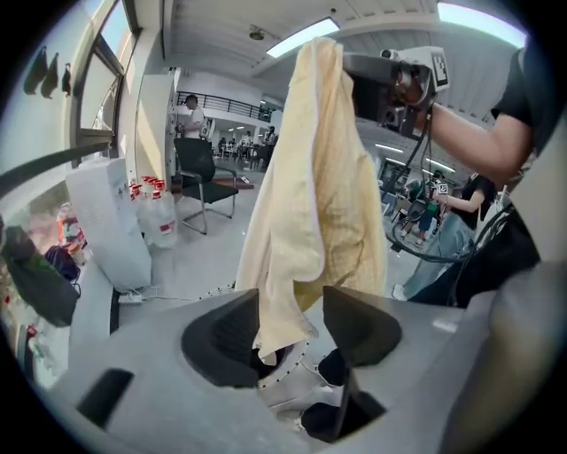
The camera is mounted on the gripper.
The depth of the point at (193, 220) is 1.5 m.
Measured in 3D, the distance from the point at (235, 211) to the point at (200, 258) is 1.0 m.
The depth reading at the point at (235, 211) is 1.9 m.
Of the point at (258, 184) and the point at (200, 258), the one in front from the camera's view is the point at (200, 258).
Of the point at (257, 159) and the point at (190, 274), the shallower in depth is the point at (190, 274).
